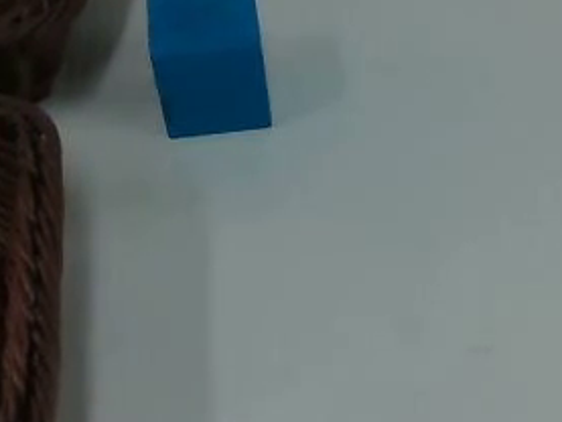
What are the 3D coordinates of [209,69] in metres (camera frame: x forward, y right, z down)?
(0.554, -0.031, -0.062)

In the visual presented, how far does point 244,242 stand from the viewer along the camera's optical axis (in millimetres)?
531

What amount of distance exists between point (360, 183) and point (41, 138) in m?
0.14

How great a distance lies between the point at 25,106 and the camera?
0.50 metres

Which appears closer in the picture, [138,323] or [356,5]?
[138,323]

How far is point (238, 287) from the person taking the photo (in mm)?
514

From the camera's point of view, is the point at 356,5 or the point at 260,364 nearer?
the point at 260,364

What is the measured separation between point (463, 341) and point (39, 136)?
183 mm

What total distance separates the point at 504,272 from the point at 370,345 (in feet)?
0.22

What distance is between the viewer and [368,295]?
50.4 centimetres

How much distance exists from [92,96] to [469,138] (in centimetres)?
18.2

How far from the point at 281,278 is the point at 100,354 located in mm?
80

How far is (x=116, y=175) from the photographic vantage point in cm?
56.8

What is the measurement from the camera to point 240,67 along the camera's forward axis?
0.56 metres

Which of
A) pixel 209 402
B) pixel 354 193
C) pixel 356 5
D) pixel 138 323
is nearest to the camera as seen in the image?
pixel 209 402

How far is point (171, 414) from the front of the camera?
1.545 ft

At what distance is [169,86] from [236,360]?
0.453 feet

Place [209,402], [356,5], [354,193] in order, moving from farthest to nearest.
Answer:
[356,5], [354,193], [209,402]

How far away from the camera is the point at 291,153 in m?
0.57

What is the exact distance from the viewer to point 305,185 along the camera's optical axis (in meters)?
0.55

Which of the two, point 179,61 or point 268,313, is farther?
point 179,61

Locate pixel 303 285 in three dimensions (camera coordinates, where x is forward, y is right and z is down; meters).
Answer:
(0.511, 0.009, 0.031)

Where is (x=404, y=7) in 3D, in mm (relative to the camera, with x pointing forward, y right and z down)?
(637, 63, -103)
